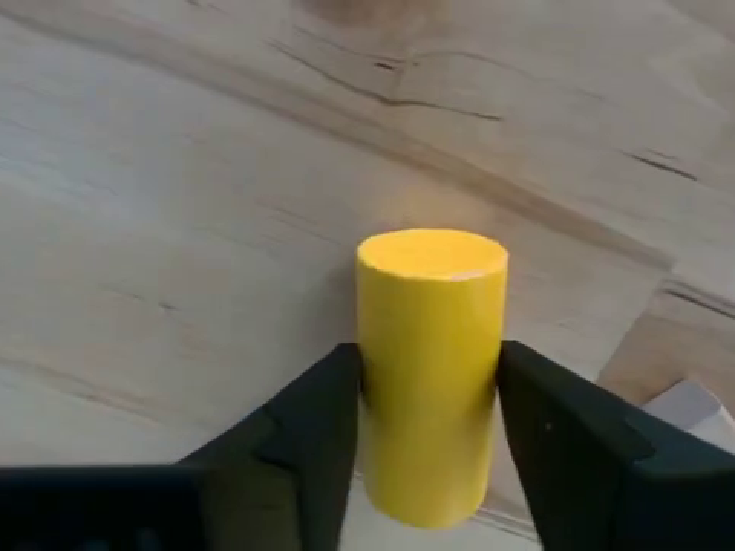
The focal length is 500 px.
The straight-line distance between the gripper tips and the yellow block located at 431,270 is 2.6 centimetres.
